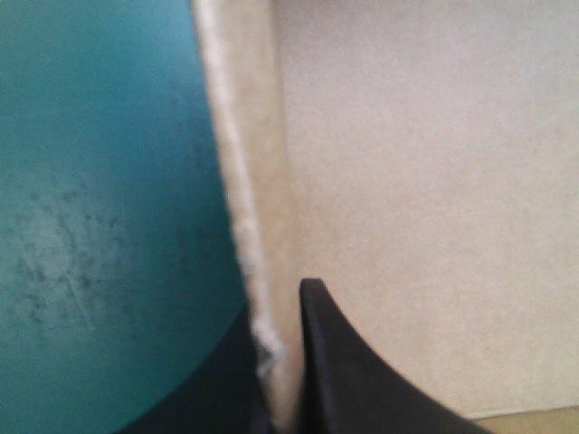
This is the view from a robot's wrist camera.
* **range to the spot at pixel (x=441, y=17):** 17.7 centimetres.
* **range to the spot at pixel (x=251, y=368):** 7.6 centimetres.
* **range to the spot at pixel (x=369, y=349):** 8.2 centimetres.
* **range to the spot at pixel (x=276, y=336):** 8.8 centimetres.
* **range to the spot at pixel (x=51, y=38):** 17.4 centimetres.
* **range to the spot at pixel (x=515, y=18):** 17.8 centimetres.
